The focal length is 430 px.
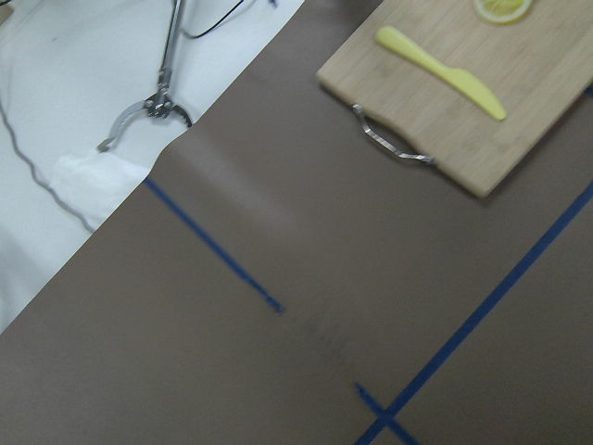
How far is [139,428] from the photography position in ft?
1.490

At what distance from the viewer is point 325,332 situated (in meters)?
0.434

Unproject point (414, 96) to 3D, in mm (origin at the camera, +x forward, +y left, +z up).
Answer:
(470, -128, 140)

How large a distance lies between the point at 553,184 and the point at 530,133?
0.180ft

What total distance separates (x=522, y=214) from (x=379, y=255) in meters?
0.142

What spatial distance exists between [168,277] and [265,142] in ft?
0.632

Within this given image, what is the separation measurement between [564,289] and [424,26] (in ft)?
1.033

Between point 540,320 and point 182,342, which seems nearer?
point 540,320

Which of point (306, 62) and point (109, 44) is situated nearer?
point (306, 62)

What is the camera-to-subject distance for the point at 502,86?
0.447 meters

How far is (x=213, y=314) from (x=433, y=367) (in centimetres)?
22.9

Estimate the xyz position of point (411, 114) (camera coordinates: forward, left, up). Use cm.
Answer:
(46.5, -12.4, 11.9)

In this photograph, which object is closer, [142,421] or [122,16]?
[142,421]

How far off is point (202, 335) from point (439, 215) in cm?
27.9

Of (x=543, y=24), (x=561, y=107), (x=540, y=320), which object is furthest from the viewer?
(x=543, y=24)

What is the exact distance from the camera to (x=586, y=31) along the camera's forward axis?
1.431 feet

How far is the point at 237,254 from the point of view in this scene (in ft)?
1.569

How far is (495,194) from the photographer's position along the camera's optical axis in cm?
42.9

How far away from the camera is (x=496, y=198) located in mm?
428

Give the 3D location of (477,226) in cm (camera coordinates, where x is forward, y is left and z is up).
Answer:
(42.5, -17.8, -0.2)

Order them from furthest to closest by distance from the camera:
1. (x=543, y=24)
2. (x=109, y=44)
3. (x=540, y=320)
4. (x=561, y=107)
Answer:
1. (x=109, y=44)
2. (x=543, y=24)
3. (x=561, y=107)
4. (x=540, y=320)

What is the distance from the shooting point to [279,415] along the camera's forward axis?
42.3 centimetres

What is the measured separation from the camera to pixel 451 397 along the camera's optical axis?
0.393 metres
